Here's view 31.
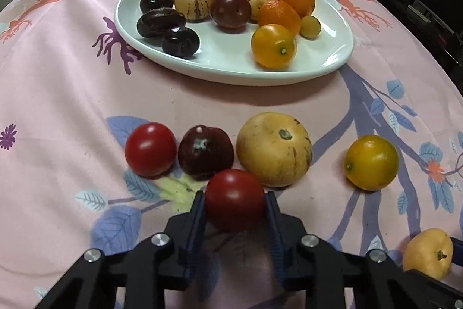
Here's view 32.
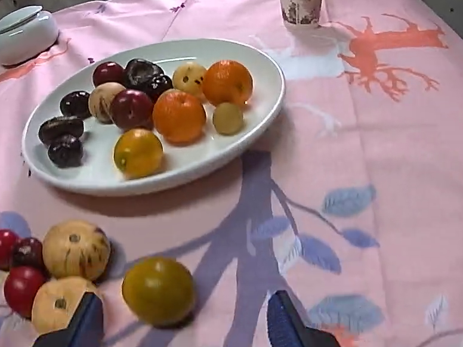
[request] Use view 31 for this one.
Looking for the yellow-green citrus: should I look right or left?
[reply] right
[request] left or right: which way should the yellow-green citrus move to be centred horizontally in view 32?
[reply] right
